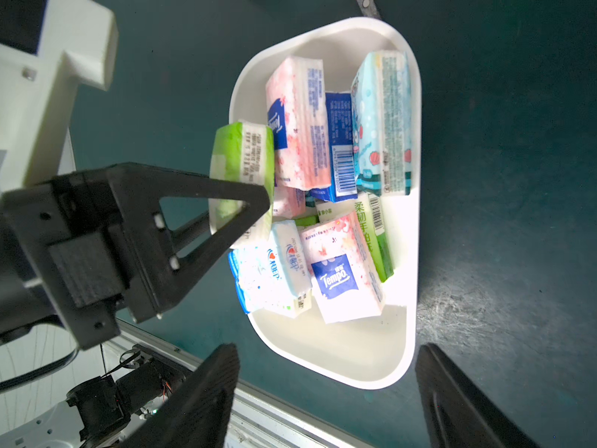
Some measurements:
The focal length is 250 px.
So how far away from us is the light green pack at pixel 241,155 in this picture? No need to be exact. 0.17 m
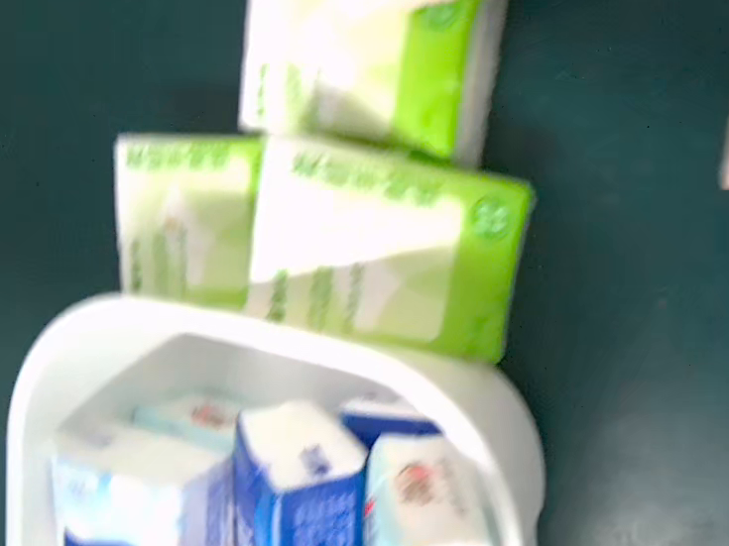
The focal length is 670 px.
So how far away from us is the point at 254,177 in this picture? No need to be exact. 0.23 m
